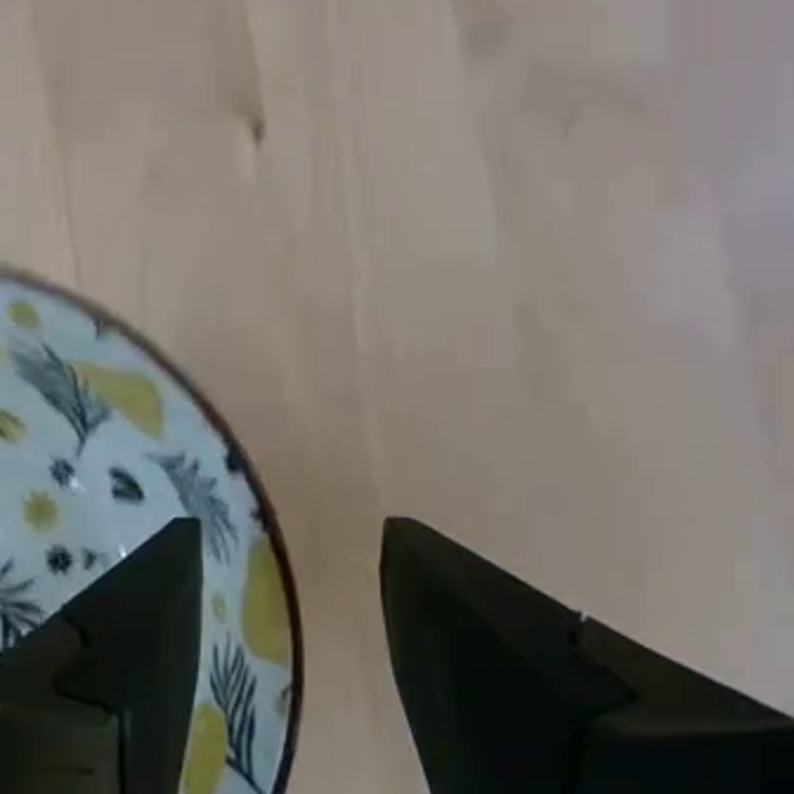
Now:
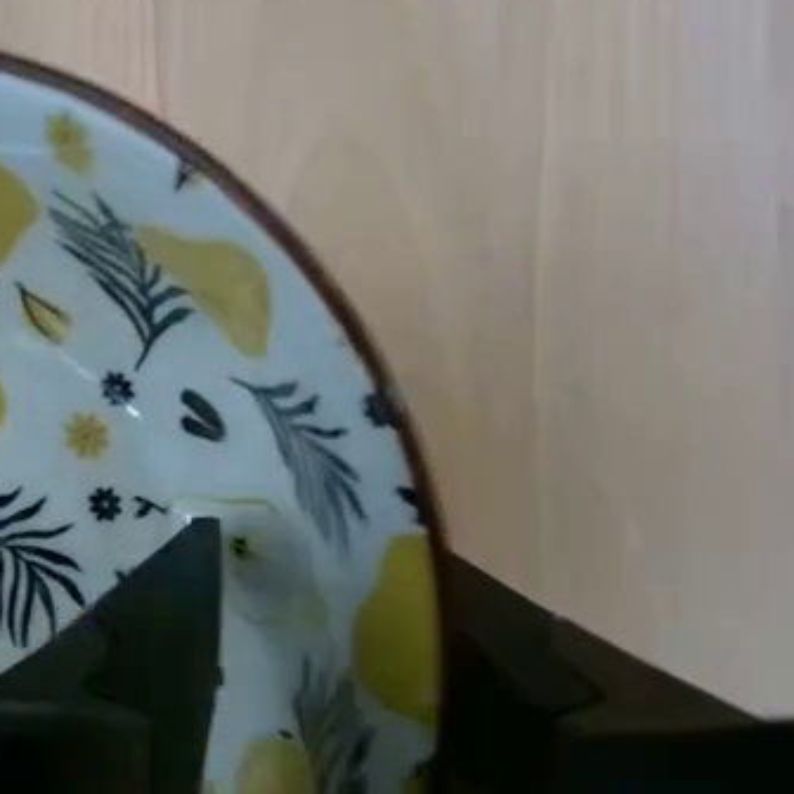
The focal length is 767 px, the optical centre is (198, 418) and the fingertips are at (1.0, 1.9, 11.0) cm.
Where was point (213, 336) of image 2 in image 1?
[128, 427]
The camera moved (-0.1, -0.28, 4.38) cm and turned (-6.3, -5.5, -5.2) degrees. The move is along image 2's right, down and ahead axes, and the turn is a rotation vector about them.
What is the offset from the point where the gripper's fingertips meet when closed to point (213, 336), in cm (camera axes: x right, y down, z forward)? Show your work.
Same point in image 1: (128, 427)
Lens distortion: small, but there's too little parallax to triangulate reliably
Depth by eye ≈ 9.7 cm
Right of the camera = (x - centre x) * depth / focal length = (213 - 198) * 9.7 / 767 = 0.2 cm
Down from the camera = (y - centre y) * depth / focal length = (336 - 418) * 9.7 / 767 = -1.0 cm
Offset = (right, down, depth) - fingertips = (0.2, -1.0, 9.7) - (1.0, 1.9, 11.0) = (-0.8, -2.9, -1.3) cm
Is that point where the fingertips would close? no
